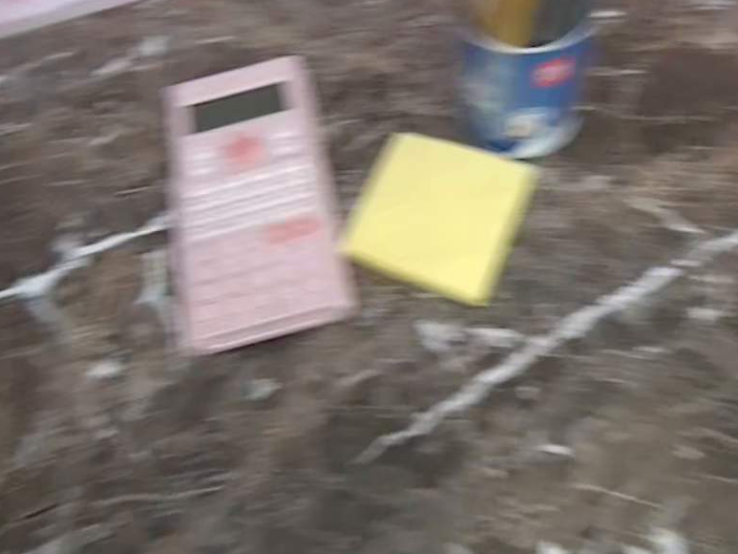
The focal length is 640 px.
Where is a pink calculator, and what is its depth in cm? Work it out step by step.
Position in the image: (264, 273)
Endpoints: (173, 219), (332, 188)
Size in pixels = √((332 - 173)² + (219 - 188)²) = 162 px
Physical size ≈ 8.4 cm
Distance from the camera = focal length × physical size / size in pixels = 640 × 8.4 / 162 = 33.2 cm
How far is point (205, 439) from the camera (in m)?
0.298
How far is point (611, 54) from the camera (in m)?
0.371
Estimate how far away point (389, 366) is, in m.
0.303
